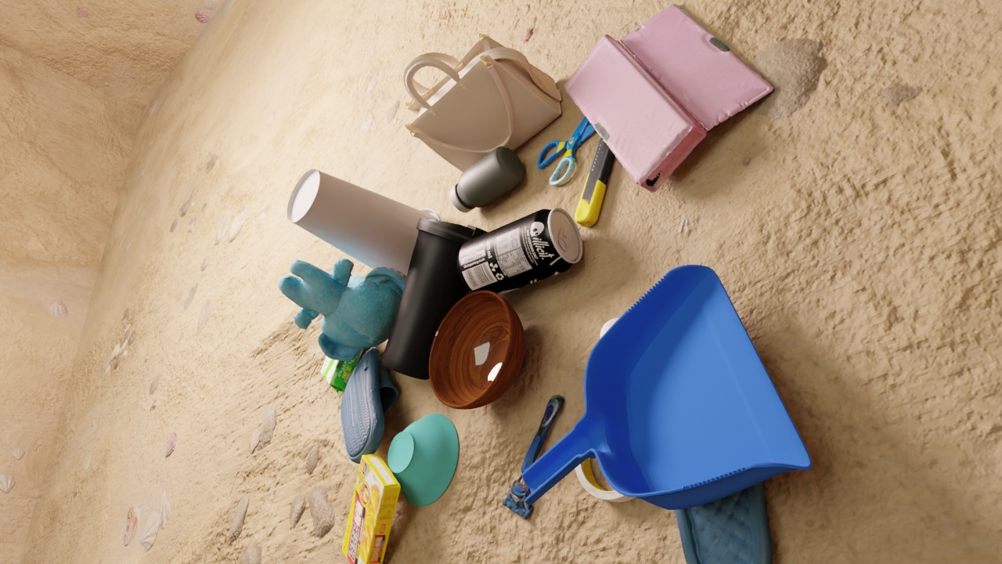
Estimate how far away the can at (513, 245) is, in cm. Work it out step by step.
Opposite edges: (462, 277), (579, 230)
Actual size across the view: about 15.6 cm
Size in the image = sqrt((579 - 462)^2 + (277 - 230)^2) = 126 px
Focal length: about 720 px
Depth = focal length * actual size / size in the image = 720 * 15.6 / 126 = 89.1 cm
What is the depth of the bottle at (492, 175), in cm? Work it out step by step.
Opposite edges: (453, 205), (519, 158)
Actual size across the view: about 11.6 cm
Size in the image = sqrt((519 - 453)^2 + (205 - 158)^2) = 81 px
Depth = focal length * actual size / size in the image = 720 * 11.6 / 81 = 103.1 cm
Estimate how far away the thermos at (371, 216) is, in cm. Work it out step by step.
Opposite edges: (289, 198), (415, 245)
Actual size across the view: about 19.7 cm
Size in the image = sqrt((415 - 289)^2 + (245 - 198)^2) = 134 px
Depth = focal length * actual size / size in the image = 720 * 19.7 / 134 = 105.9 cm
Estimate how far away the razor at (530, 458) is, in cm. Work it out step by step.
Opposite edges: (564, 400), (514, 512)
Actual size across the view: about 13.9 cm
Size in the image = sqrt((564 - 514)^2 + (512 - 400)^2) = 123 px
Depth = focal length * actual size / size in the image = 720 * 13.9 / 123 = 81.4 cm
